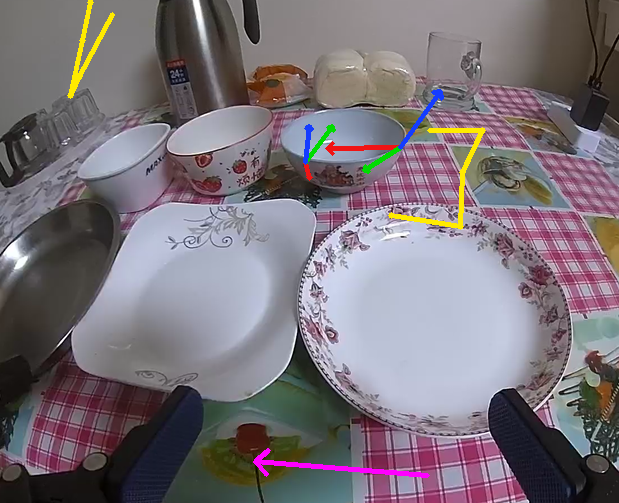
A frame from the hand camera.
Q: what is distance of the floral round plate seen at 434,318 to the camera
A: 214 millimeters
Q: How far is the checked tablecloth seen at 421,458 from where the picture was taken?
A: 154 millimeters
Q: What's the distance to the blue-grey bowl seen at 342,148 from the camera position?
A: 345 millimeters
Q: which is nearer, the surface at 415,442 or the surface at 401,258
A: the surface at 415,442
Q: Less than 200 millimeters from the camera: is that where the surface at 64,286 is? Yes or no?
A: no
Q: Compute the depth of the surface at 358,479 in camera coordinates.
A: 150 millimeters
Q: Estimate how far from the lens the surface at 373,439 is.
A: 167 millimeters
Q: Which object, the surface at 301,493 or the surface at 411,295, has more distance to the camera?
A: the surface at 411,295
